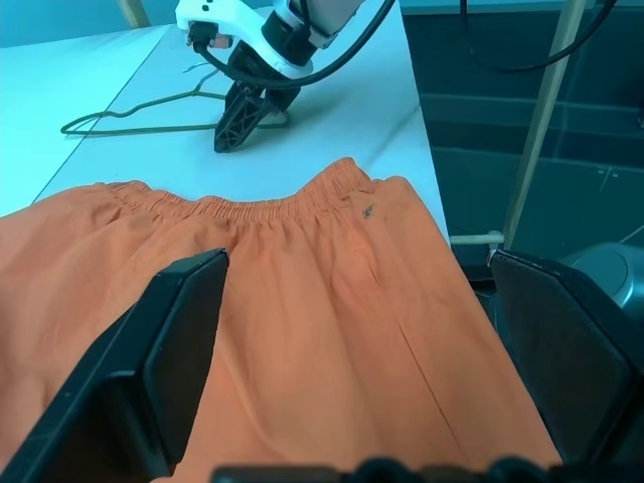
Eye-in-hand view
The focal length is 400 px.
Is it the point at (245,290) or the point at (463,377) that's closer to the camera?
the point at (463,377)
I'm trying to figure out how much farther back the point at (387,108) is than the point at (324,405). Any idea?
20.8 cm
How far away from the viewer does the point at (491,406) sit?
19.5 cm
Please estimate how far the point at (245,290) lies from the point at (387,108).
25.0 cm
Quick one: depth of the point at (358,338)?
22.7 cm
How far does the camera sit from the point at (275,307)?
24.1 cm
